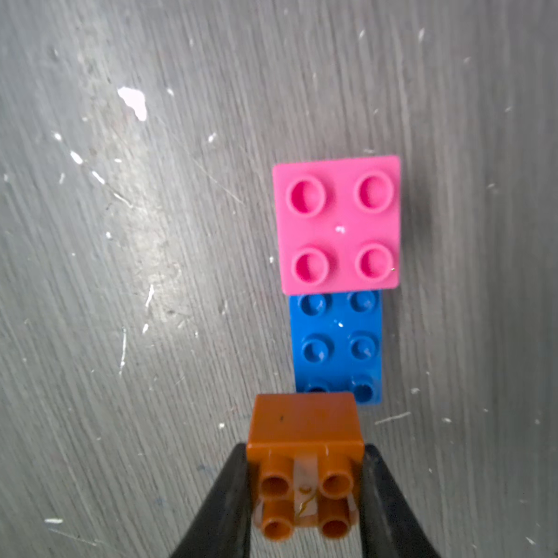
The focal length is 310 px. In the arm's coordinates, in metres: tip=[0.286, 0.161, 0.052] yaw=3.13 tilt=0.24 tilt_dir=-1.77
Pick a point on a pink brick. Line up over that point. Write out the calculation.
Pink brick: at (337, 200)
Spot straight below the gripper: (319, 458)
Error right in the picture: about 0.004 m
Error up in the picture: about 0.072 m
Picture right, in the arm's axes = (cos(yaw), sin(yaw)) = (cos(3.13), sin(3.13)) = (-1.000, 0.012)
Picture up, in the arm's axes = (-sin(yaw), cos(yaw)) = (-0.012, -1.000)
Move = error right * picture right + error up * picture up = 0.004 * (-1.000, 0.012) + 0.072 * (-0.012, -1.000) = (-0.005, -0.072) m
Target = tip + move = (0.286, 0.161) + (-0.005, -0.072) = (0.281, 0.089) m
Distance to move = sqrt((-0.005)^2 + (-0.072)^2) = 0.072 m
Already lined up (within 0.02 m)? 0.072 >= 0.02, so no
